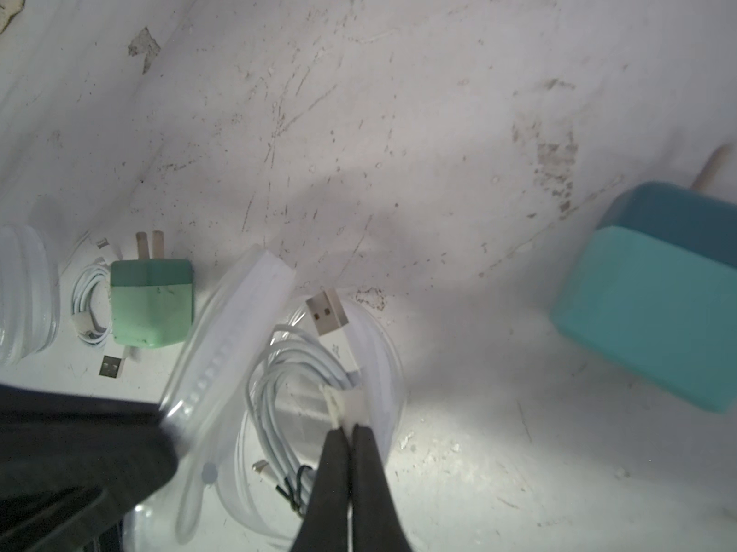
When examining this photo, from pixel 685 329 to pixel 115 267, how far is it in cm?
24.1

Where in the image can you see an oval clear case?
(383,362)

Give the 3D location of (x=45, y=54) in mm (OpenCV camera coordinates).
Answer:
(-278, -178, 241)

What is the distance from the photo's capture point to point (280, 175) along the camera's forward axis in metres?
0.158

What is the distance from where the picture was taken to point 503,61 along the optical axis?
0.121 m

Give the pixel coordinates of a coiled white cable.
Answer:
(283, 382)

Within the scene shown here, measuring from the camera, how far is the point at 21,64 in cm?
25.6

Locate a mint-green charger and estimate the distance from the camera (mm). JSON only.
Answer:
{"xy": [152, 301], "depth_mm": 158}

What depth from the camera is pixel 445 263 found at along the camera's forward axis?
0.130 m

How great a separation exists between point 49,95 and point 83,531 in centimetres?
33.2

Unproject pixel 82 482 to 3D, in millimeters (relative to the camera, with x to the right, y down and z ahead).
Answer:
(-65, 43, 66)

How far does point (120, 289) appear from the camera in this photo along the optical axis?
0.165 metres

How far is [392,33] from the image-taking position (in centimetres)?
13.6

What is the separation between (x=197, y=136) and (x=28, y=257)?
0.597 feet

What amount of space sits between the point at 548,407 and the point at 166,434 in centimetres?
12.4

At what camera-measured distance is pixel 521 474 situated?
4.78 inches

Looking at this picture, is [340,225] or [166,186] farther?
[166,186]

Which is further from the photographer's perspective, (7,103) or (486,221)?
(7,103)

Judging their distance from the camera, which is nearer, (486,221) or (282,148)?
(486,221)

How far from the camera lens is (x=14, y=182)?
0.866 feet
